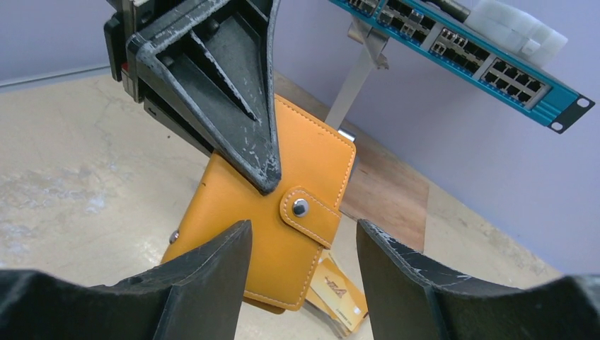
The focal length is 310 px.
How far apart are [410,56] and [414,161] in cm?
24.1

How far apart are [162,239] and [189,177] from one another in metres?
0.111

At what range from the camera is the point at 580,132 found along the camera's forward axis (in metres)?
0.564

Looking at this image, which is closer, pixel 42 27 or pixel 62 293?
pixel 62 293

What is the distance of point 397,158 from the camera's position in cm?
73.4

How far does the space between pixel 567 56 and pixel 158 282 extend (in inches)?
27.75

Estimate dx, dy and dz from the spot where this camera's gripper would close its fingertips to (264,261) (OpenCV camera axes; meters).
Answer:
(-0.019, 0.017, 0.004)

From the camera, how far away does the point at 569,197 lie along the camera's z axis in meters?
0.620

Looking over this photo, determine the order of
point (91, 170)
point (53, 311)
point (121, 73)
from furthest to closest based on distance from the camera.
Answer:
point (91, 170) → point (121, 73) → point (53, 311)

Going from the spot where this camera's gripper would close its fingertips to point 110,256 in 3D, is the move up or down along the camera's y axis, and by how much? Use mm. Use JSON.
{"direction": "down", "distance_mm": 65}

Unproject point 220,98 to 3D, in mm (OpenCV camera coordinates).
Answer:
(-41, -36, 146)

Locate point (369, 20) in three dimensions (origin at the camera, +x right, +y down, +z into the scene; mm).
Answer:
(74, -178, 355)

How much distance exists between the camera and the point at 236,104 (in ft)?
0.489

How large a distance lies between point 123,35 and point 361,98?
65.2 cm

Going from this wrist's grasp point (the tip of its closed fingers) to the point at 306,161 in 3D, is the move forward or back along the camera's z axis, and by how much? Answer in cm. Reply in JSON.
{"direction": "forward", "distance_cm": 2.4}

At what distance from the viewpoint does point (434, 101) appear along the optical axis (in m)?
0.661

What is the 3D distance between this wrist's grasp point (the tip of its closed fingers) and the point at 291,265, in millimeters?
24

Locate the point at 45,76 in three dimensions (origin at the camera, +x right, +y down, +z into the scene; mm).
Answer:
(-420, -158, 490)

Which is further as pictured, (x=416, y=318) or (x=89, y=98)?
(x=89, y=98)

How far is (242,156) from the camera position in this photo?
0.483ft

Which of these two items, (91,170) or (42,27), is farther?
(42,27)

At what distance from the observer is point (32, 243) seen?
31.8cm

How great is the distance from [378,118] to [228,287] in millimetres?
684

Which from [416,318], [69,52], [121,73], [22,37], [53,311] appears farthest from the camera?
[69,52]

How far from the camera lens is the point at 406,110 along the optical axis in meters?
0.696

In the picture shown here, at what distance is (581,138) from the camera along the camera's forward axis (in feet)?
1.862

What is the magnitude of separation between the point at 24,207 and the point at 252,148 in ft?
1.138
